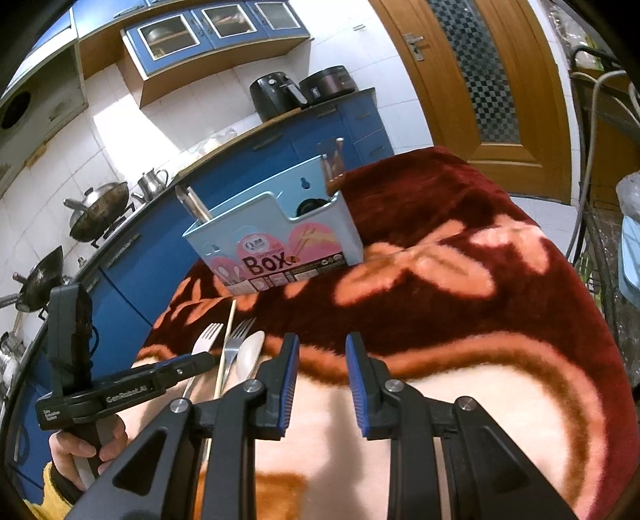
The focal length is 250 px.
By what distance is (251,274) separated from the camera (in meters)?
0.284

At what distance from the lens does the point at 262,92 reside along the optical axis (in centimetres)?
97.7

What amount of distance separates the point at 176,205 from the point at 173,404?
30.62 inches

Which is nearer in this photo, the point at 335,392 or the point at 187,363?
the point at 335,392

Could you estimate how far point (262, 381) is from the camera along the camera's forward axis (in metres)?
0.085

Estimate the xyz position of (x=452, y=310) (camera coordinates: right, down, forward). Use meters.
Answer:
(0.094, 0.023, 0.157)

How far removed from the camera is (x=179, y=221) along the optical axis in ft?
2.237

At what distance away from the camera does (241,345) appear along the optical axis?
0.220m

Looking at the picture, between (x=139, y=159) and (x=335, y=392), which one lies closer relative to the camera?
(x=335, y=392)

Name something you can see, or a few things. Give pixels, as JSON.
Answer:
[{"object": "wooden door", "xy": [492, 80]}]

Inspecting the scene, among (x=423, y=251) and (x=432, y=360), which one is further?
(x=423, y=251)

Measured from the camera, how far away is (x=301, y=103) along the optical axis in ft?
3.270

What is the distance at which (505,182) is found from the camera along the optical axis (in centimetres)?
104.7

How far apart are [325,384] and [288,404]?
0.086 metres

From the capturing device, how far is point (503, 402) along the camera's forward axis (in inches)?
3.74

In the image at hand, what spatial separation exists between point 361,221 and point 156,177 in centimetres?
108.8

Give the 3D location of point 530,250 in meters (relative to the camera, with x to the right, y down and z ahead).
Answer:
(0.180, -0.023, 0.153)

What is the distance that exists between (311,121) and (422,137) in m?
0.738
